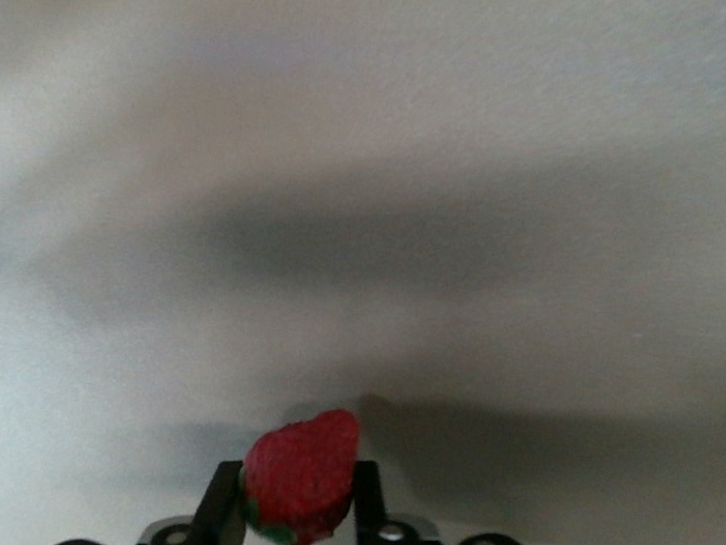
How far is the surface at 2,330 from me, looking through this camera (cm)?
22.1 cm, roughly.
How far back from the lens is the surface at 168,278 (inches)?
I'd say 6.7 in.
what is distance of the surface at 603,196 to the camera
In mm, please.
Close to 111 mm.
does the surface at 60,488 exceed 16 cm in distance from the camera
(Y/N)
Y.
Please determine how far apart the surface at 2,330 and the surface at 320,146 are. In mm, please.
I get 177 mm.
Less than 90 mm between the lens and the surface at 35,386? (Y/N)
N.
